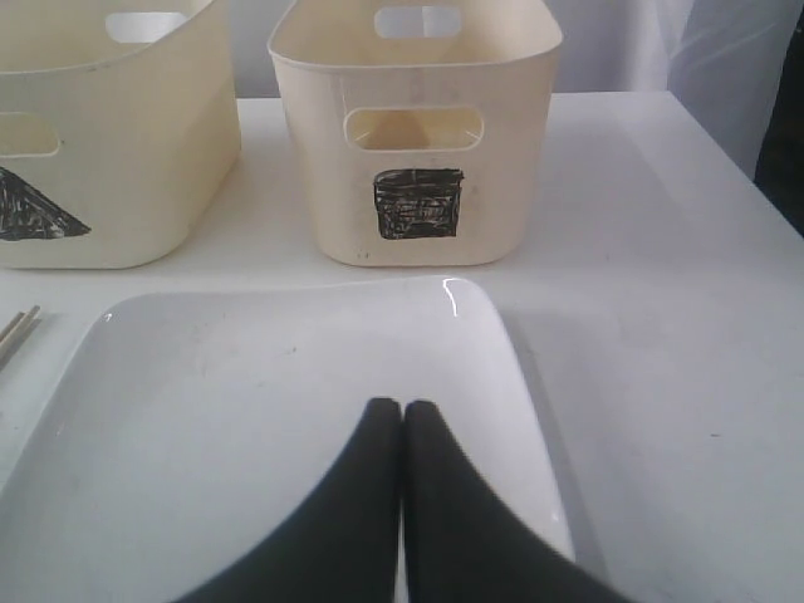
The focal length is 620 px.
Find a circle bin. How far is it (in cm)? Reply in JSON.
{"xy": [417, 103], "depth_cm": 33.8}
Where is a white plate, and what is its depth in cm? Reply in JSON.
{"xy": [202, 411], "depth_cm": 34.5}
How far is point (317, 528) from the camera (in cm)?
7.5
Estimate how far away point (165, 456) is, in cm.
32.1
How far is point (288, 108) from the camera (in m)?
0.372
